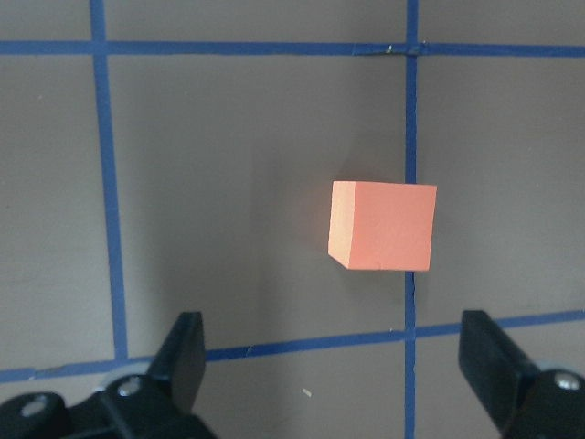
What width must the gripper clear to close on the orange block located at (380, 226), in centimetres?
7.9 centimetres
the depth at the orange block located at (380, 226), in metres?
0.298 metres
